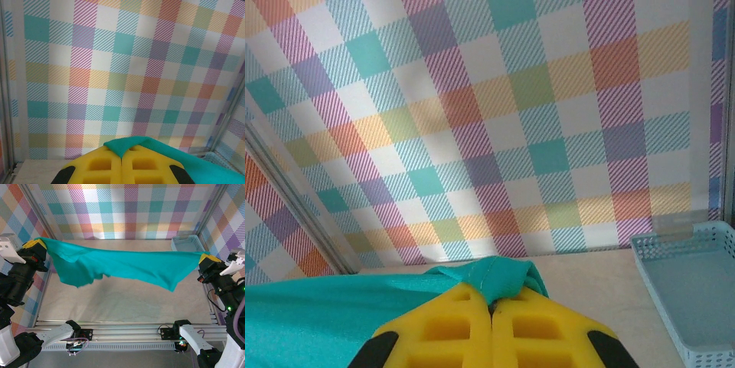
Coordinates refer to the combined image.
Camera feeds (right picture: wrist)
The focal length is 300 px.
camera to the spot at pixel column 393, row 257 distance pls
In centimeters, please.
104.6cm.
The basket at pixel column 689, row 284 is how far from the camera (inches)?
25.6in.
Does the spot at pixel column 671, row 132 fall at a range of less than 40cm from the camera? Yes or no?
No.
